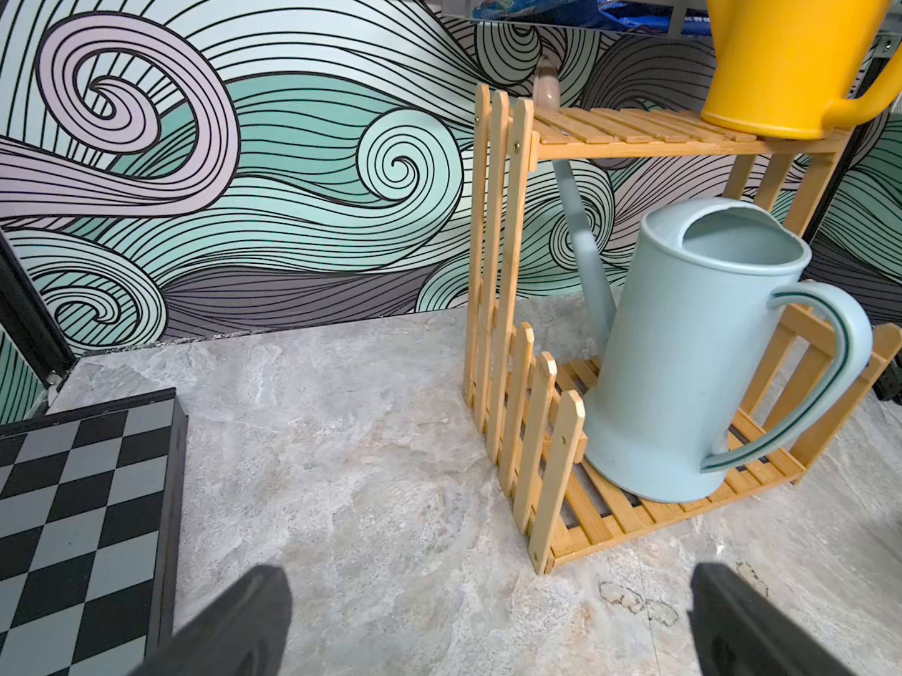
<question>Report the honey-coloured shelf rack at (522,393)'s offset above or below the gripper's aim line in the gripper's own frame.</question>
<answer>down by 8.6 cm</answer>
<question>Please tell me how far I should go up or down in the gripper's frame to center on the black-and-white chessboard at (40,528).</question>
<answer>down by 15.2 cm</answer>
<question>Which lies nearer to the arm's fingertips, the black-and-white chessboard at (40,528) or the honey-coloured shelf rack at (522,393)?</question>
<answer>honey-coloured shelf rack</answer>
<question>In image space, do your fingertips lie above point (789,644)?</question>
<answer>yes</answer>
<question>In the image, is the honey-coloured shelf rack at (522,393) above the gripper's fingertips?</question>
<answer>yes</answer>
